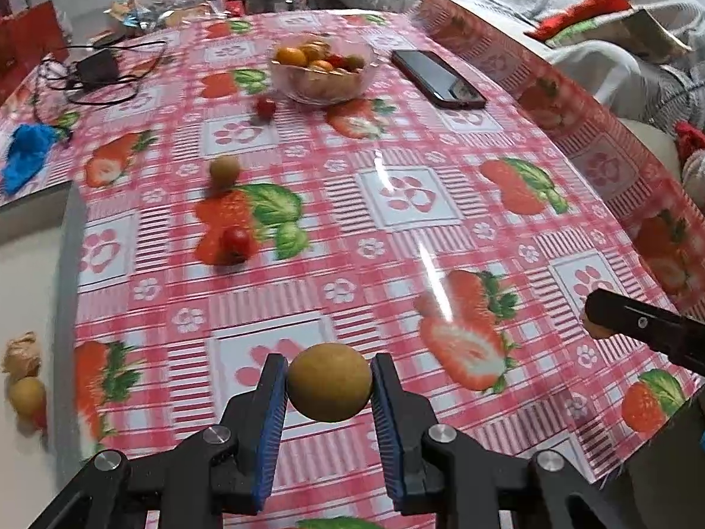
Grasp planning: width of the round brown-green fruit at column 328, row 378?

0.025m

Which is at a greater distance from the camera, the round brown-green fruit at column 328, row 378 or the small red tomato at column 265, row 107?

the small red tomato

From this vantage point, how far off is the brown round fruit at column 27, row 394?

0.153m

